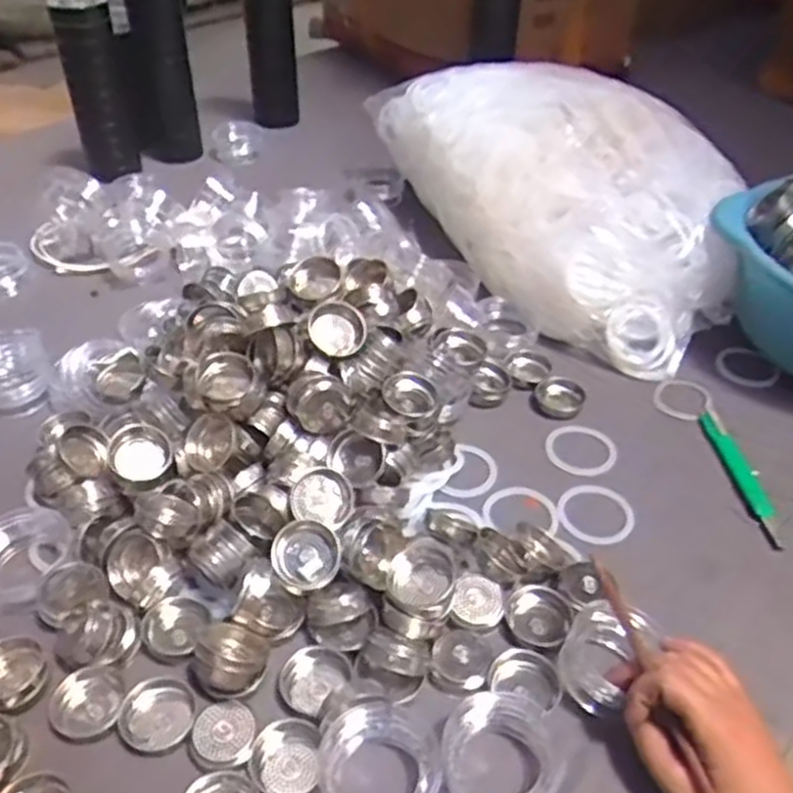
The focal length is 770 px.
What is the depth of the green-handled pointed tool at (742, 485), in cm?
64.1
